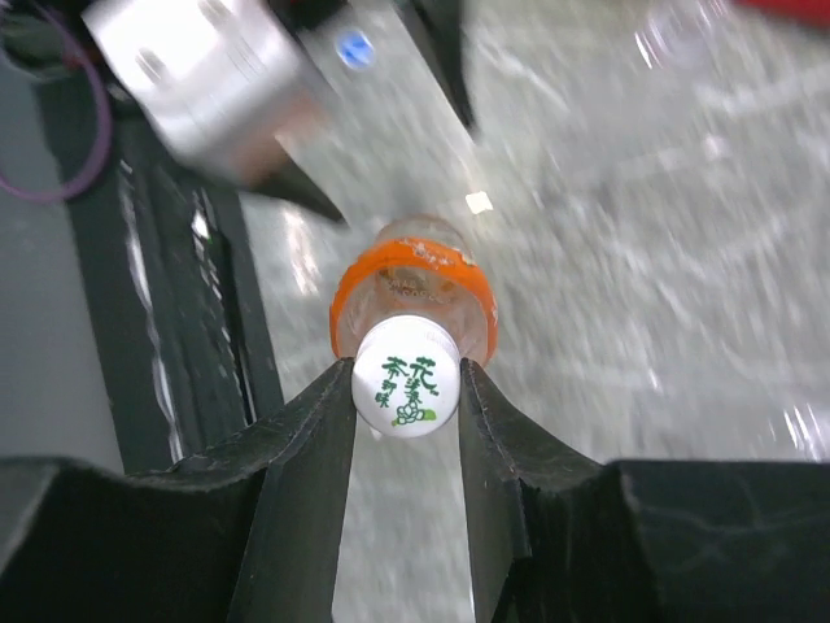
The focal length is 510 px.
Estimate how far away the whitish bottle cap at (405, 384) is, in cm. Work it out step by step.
Physical span ≈ 3.4 cm
Opposite edges: (405, 316), (405, 436)
Span in the image = 436 − 316 = 120 px
Distance = focal length × physical span / span in the image = 510 × 3.4 / 120 = 14.4 cm
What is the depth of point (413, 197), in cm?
44.7
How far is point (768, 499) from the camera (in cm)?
3.2
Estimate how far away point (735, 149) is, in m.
0.442
